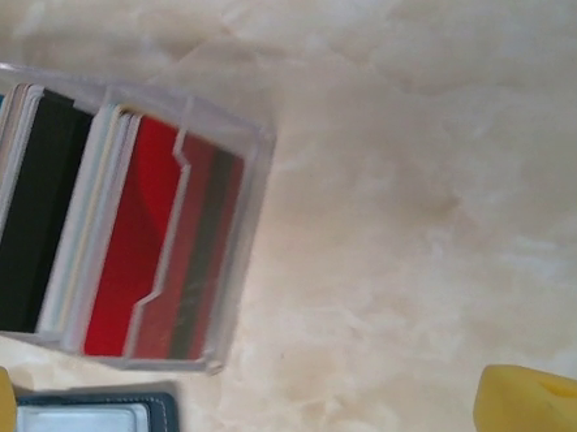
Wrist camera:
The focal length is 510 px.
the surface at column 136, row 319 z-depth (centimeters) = 18
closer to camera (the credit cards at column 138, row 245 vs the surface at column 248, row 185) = credit cards at column 138, row 245
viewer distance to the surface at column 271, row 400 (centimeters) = 20
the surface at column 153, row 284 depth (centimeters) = 18
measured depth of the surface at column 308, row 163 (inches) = 9
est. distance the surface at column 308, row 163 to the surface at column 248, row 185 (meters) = 0.03
